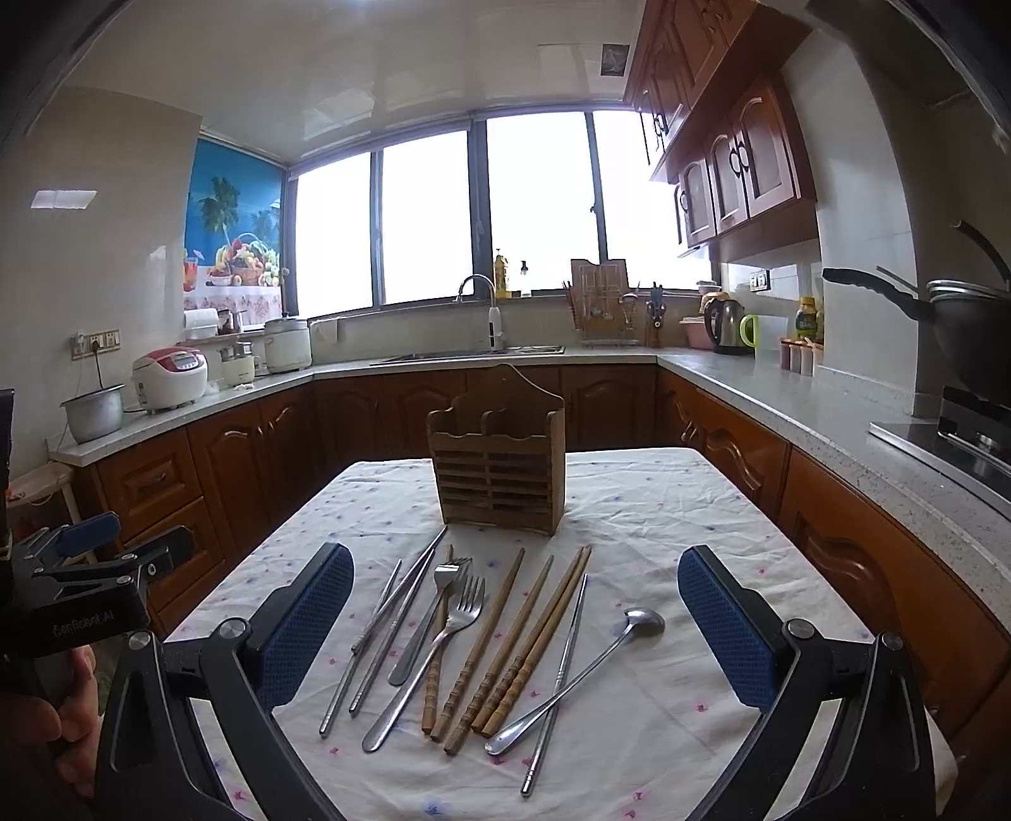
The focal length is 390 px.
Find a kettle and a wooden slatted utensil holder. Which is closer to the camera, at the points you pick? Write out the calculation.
Kettle: pixel (721, 317), depth: about 133.7 cm
Wooden slatted utensil holder: pixel (496, 446), depth: about 41.7 cm
Compare the depths: 41.7 < 133.7
Closer to the camera: wooden slatted utensil holder
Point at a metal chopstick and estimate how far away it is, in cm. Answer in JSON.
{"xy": [577, 614], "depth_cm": 29.6}
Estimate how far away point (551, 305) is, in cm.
184.3
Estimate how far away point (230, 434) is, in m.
1.064
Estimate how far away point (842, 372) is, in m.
0.631
